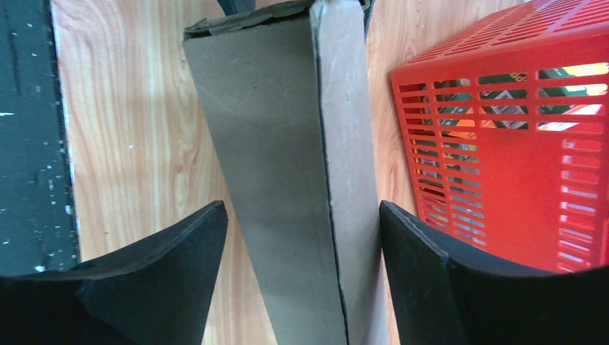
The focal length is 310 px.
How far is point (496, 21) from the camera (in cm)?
39.5
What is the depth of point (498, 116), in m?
0.287
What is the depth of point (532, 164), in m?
0.283
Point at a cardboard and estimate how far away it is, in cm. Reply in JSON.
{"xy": [276, 57], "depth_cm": 8.6}
